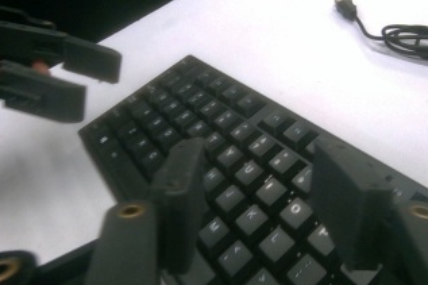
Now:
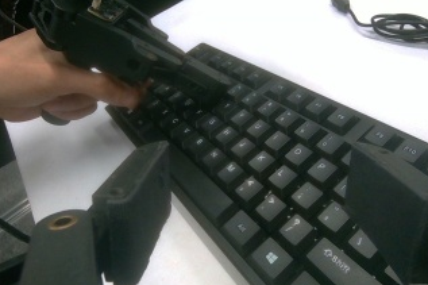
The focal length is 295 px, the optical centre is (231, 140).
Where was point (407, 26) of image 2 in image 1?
[424, 41]
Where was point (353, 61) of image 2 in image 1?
[360, 82]
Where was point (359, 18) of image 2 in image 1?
[368, 28]
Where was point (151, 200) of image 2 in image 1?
on the gripper
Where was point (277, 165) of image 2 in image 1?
[270, 224]
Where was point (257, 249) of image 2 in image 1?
out of view
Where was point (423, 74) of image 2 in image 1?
out of view
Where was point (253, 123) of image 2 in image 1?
[243, 164]
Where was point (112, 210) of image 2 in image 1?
on the gripper
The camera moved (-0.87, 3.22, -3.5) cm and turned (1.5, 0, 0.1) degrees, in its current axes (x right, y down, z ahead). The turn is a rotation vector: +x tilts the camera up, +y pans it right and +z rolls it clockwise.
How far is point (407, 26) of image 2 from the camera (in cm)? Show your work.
Match in image 1: (424, 41)
Lens distortion: small
Without the rotation = (424, 41) rotated by (-1.5, 0, -0.1) degrees = (422, 49)
Parallax in y = 49 - 26 = 23 px
Pixels from centre = 49 - 140 = -91 px
Depth = (focal length × move down - pixels from centre × move ahead) / parallax = (295 × 3.22 - (-91) × (-3.5)) / 23 = (949.9 - 318.5) / 23 = 631.4 / 23 = 27.5 cm
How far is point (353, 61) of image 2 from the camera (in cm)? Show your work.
Match in image 1: (360, 82)
Lens distortion: small
Without the rotation = (360, 82) rotated by (-1.5, 0, -0.1) degrees = (359, 90)
Parallax in y = 90 - 61 = 29 px
Pixels from centre = 90 - 140 = -50 px
Depth = (focal length × move down - pixels from centre × move ahead) / parallax = (295 × 3.22 - (-50) × (-3.5)) / 29 = (949.9 - 175) / 29 = 774.9 / 29 = 26.7 cm
